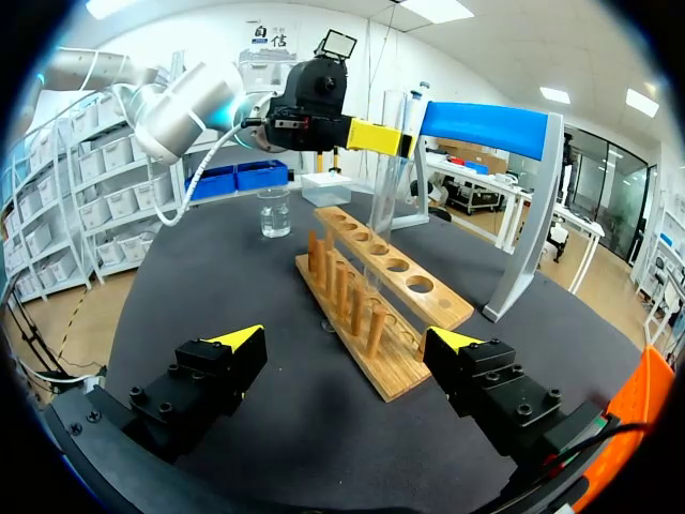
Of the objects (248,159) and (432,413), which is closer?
(432,413)

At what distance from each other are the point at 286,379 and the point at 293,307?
0.099 m

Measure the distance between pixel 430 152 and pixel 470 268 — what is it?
6.881 ft

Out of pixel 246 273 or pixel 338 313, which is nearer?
pixel 338 313

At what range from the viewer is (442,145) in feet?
9.595

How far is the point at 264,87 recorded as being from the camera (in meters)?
1.318

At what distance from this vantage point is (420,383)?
0.569 ft

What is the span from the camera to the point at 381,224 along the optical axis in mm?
199

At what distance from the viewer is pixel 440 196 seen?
108.25 inches

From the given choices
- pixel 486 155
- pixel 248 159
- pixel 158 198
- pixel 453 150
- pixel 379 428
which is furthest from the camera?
pixel 453 150

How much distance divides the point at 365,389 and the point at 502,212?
167.41 inches

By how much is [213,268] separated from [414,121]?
0.412 m

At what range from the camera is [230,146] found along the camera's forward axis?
184.4 cm

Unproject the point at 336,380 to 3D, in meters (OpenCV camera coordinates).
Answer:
(-0.009, 0.118, 0.179)

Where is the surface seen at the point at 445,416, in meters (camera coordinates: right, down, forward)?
(0.084, 0.142, 0.140)

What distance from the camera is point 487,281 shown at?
0.311 meters

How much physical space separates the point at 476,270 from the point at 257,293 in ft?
1.131

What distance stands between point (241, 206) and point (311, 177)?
0.220m

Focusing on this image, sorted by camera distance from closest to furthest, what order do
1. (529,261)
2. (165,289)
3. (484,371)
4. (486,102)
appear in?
(484,371) → (165,289) → (529,261) → (486,102)

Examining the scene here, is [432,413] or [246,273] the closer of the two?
[432,413]

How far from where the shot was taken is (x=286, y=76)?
136.7 cm

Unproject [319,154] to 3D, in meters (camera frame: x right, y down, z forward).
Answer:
(-0.219, -0.754, 1.677)

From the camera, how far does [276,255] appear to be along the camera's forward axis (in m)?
0.367
